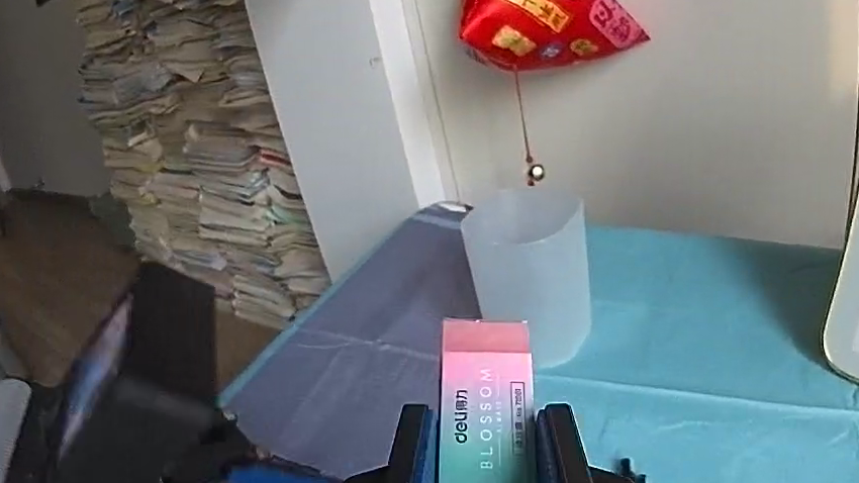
A rope from the camera is just long enough to reach the red ornament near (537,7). Would it reach the cup too? yes
Which of the red ornament or the cup could the wrist camera touch with a shorter straight move? the cup
If you crop this photo a little at a time from the bottom edge, which of the cup or the red ornament gets cut off first? the cup
